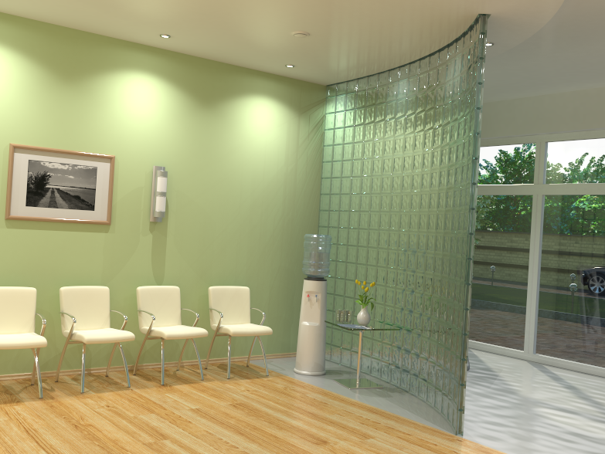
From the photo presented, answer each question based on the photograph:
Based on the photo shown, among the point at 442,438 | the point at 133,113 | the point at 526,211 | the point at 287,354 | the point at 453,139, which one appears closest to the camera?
the point at 442,438

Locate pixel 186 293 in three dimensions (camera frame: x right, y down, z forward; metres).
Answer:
(-1.25, 0.72, 7.43)

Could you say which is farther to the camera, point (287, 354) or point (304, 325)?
point (287, 354)

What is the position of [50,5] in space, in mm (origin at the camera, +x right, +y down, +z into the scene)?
(-2165, -1909, 5902)

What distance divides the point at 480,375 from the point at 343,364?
1.57 m

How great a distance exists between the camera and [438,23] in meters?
5.74

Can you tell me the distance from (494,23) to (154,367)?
4.72 meters

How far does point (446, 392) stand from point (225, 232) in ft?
10.1

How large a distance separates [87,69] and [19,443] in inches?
144

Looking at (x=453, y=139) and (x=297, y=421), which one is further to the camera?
(x=453, y=139)

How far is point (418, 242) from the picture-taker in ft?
22.1

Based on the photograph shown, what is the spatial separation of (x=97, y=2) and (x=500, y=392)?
5348 millimetres

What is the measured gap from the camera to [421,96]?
22.6ft

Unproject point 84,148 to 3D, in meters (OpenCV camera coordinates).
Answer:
(-2.13, -0.77, 6.71)

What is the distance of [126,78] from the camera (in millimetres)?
6939

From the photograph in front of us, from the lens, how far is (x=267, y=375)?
7.17 metres

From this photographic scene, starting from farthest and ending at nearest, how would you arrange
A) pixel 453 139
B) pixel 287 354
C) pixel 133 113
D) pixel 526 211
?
pixel 526 211, pixel 287 354, pixel 133 113, pixel 453 139

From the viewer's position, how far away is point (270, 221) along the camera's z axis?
806 cm

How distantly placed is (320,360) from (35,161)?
11.5 feet

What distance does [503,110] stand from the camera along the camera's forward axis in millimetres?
9424

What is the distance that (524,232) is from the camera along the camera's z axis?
9215 mm

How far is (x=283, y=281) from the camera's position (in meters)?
8.20
